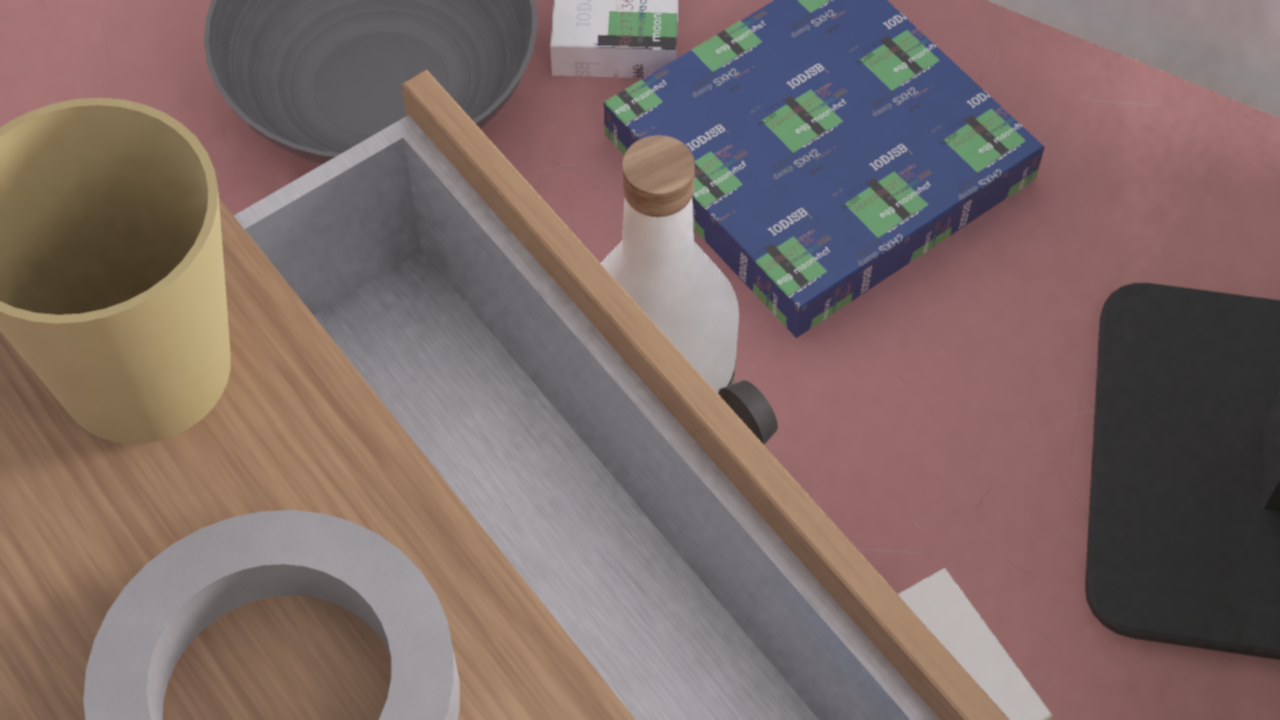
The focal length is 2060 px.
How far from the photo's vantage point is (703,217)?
46.58 inches

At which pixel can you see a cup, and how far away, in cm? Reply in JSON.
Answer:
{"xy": [105, 246], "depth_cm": 71.3}

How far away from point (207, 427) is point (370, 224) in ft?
0.539

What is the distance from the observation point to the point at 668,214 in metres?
0.863

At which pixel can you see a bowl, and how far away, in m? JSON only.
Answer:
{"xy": [360, 63], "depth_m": 1.266}

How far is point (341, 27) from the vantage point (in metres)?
1.278

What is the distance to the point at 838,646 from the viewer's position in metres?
0.716

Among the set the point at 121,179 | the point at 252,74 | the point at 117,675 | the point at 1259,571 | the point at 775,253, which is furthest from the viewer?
the point at 252,74

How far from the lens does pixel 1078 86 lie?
4.136 feet

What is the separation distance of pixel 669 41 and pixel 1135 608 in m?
0.436

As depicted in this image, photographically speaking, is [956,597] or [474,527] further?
[956,597]

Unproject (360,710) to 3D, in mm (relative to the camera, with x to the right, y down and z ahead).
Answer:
(-90, 112, 660)

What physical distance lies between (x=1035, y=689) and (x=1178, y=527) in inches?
4.77

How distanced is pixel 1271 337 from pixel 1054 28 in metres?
0.252

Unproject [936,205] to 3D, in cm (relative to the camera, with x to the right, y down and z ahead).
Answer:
(16.9, -8.8, 117.4)

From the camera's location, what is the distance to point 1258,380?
1.141 m

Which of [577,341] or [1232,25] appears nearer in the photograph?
[577,341]

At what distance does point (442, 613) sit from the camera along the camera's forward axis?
0.651 meters

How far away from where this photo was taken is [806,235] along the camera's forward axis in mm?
1164
